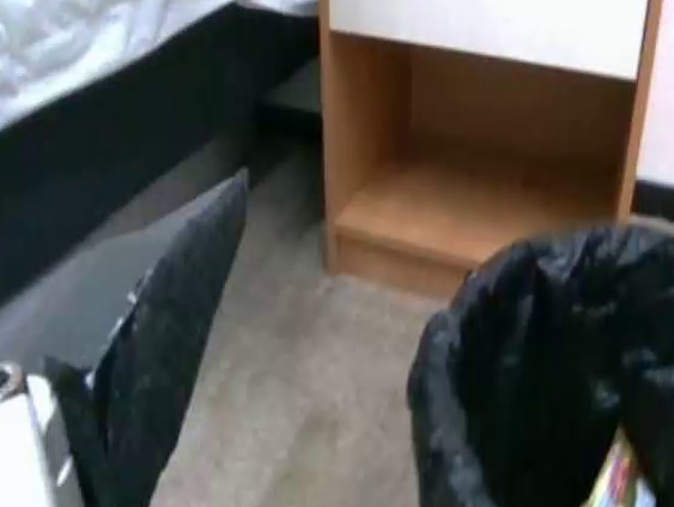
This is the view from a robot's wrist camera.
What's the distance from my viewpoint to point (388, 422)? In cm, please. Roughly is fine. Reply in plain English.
Seen from the camera, point (388, 422) lies at a depth of 68 centimeters.
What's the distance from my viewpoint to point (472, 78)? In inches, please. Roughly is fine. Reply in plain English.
Point (472, 78) lies at roughly 39 inches from the camera.
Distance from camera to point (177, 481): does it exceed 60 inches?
no
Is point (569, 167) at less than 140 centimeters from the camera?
yes
